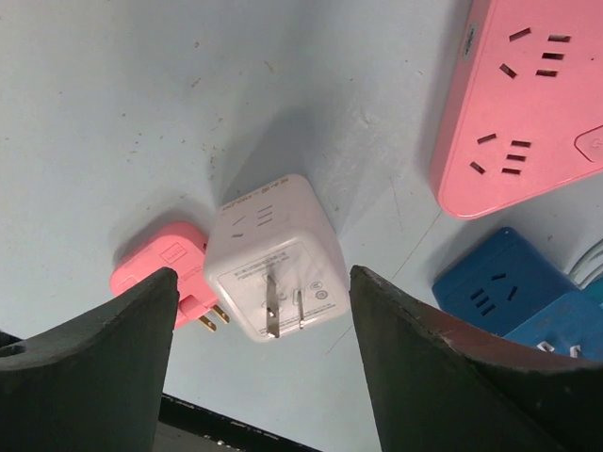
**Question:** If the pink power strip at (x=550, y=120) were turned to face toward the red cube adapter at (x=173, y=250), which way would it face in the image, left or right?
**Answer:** Left

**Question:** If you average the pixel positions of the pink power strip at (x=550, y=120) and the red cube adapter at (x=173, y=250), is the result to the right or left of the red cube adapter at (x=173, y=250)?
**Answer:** Right

